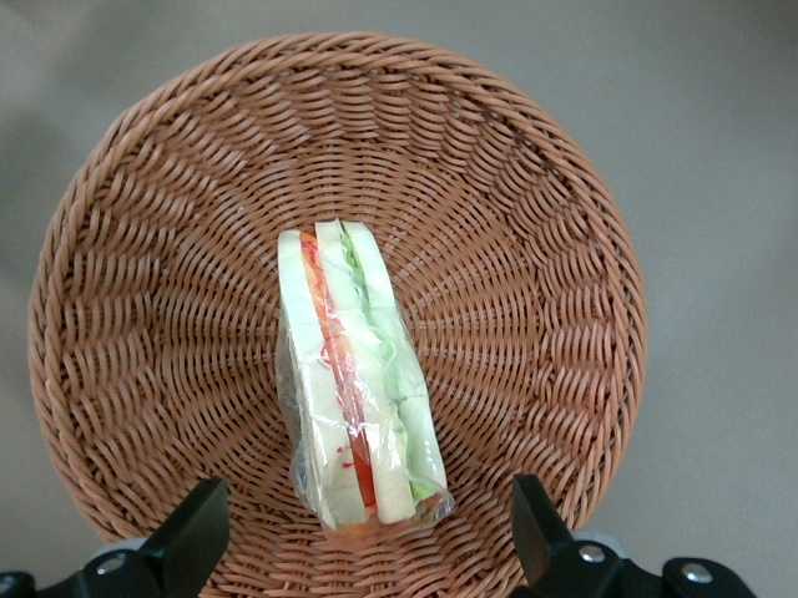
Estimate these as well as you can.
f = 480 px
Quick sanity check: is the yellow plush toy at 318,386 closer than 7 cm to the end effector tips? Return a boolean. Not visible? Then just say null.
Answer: null
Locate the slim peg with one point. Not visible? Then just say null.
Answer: null
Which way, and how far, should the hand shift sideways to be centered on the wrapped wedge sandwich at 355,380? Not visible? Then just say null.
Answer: 0.6 cm to the left
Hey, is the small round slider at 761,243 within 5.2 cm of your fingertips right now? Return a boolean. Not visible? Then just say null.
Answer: null
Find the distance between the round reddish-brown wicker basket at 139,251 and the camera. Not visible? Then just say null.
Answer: 25.3 cm
